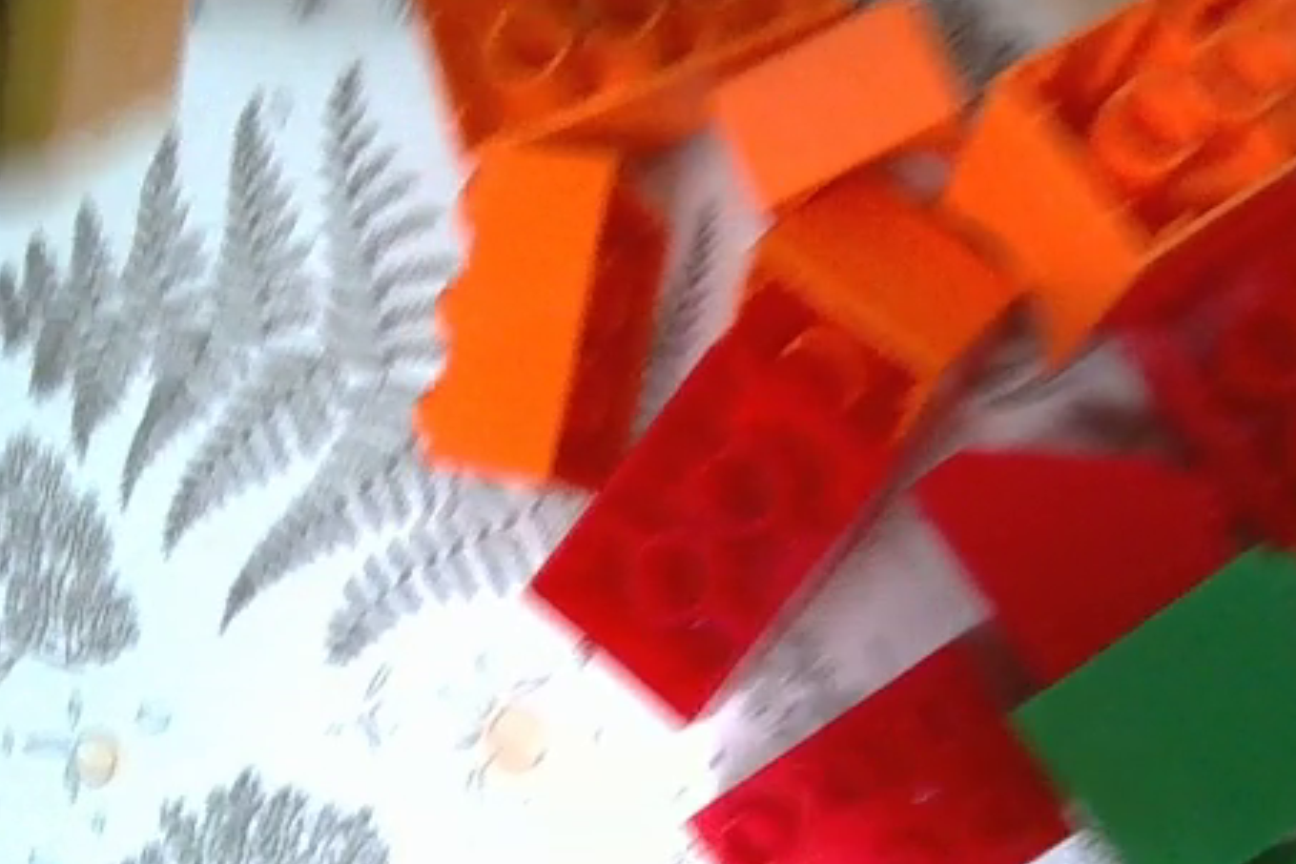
In a per-half count of items, which half's total, left or right, does the orange brick at (x=865, y=92) add to?

Right.

If a vertical line is drawn on the image halfway between the orange brick at (x=865, y=92) and the green brick at (x=1225, y=722), is the green brick at (x=1225, y=722) to its left or right?

Right.

Which side should I shove the green brick at (x=1225, y=722) from, right or left, so it slides out of the frame across the more distant side edge?

Right.

